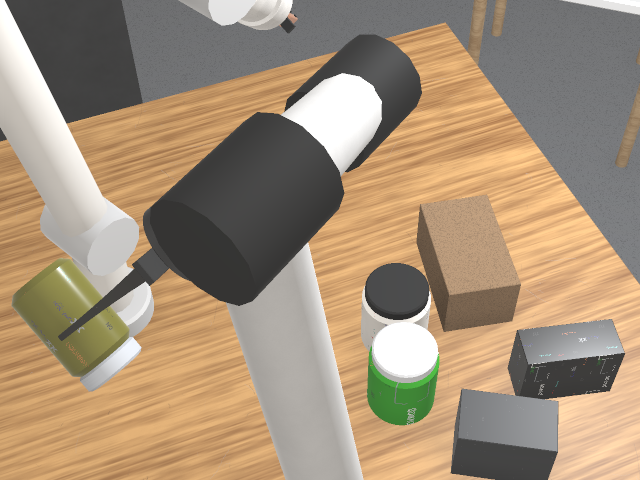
Operator: Give an estimate of the distance between the jar at (63, 308) and the box at (504, 436). (in centimeters) Round it. Answer in JSON.
Robot: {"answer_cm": 51}
Operator: Order the box at (504, 436) and the jar at (63, 308) by distance to the camera: which is closest? Answer in JSON.
Robot: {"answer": "jar"}
Operator: Depth of the surface at (423, 279) from the viewer? (in centimeters) Round it. Answer in JSON.
Robot: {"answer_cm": 117}
Operator: I'd like to know the distance between the surface at (310, 258) and the surface at (344, 138). (in centimeters) Round it. Answer in JSON.
Robot: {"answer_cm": 10}
